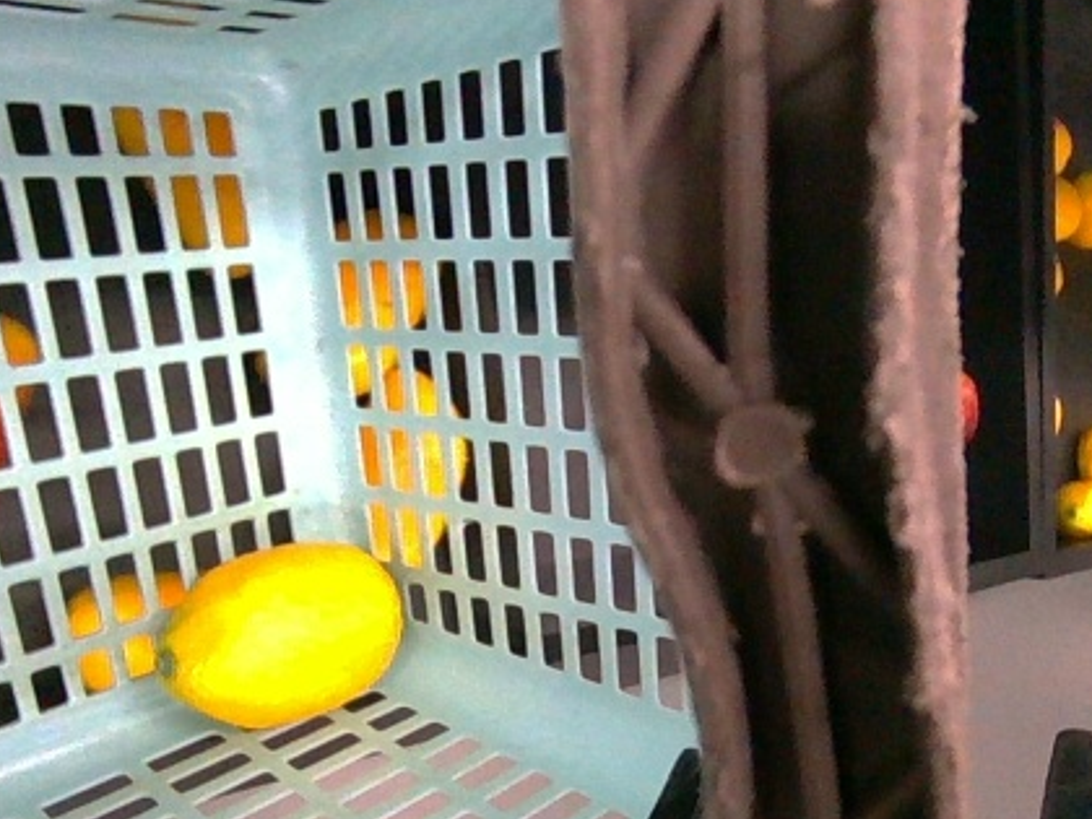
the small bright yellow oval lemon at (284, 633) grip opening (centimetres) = 7.3
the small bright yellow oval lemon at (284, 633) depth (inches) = 12.4
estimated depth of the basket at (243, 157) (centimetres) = 31.5
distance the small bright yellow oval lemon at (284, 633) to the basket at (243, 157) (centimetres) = 14.6
